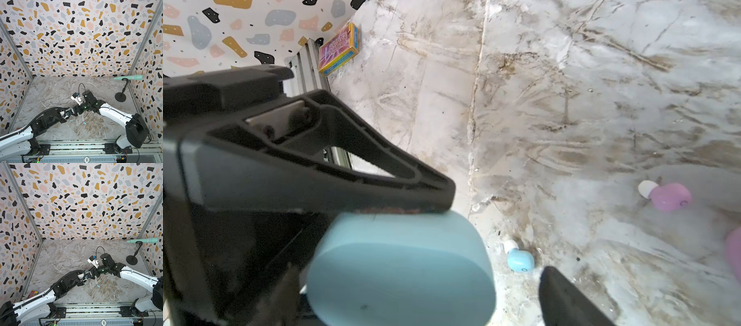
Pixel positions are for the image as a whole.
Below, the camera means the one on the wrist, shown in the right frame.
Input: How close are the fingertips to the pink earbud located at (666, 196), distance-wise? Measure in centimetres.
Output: It's 19.5 centimetres.
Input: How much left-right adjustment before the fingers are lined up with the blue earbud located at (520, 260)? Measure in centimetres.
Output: For the blue earbud located at (520, 260): 8.6 centimetres right.
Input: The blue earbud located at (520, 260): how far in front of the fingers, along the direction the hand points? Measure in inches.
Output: Close to 3.6 inches.
